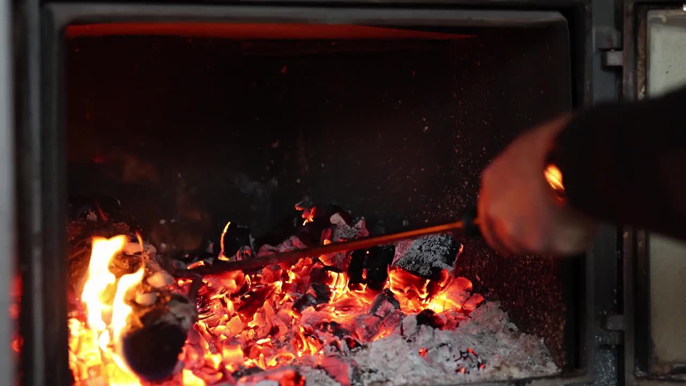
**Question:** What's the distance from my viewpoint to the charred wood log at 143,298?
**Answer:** 720 millimetres

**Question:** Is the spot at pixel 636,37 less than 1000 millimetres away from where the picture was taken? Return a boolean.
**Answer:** true

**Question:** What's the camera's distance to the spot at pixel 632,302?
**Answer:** 708 millimetres

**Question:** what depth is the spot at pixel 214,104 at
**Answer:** 984 millimetres

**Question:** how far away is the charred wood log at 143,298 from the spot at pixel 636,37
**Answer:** 485 millimetres

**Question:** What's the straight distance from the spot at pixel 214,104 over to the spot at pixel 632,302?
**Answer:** 532 millimetres

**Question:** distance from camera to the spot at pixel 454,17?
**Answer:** 677 millimetres

